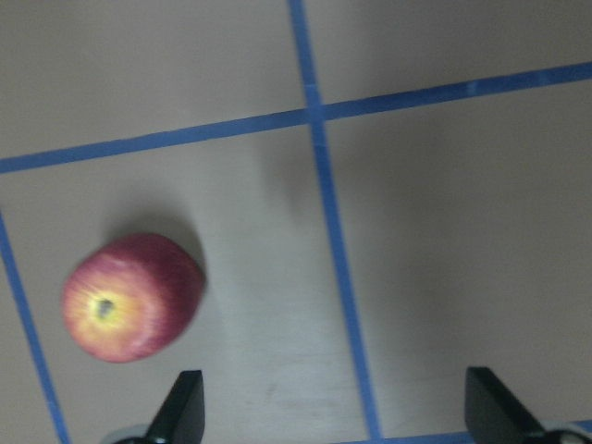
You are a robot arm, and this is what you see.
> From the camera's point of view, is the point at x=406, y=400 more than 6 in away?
Yes
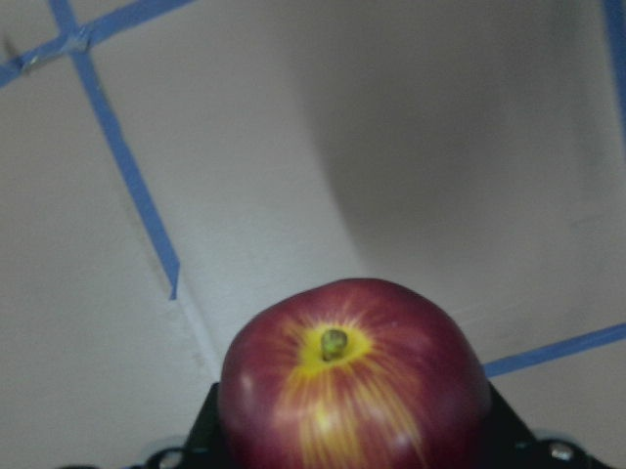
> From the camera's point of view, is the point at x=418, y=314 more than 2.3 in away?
Yes
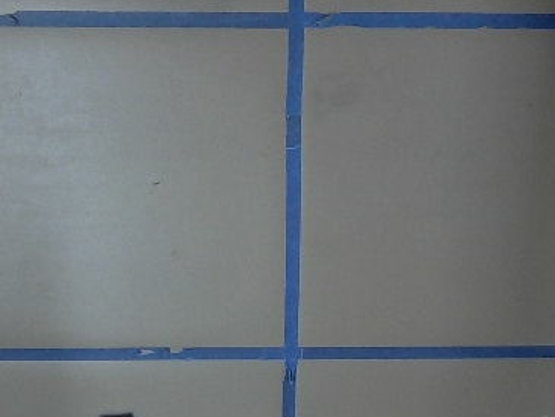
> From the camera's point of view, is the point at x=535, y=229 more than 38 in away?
No
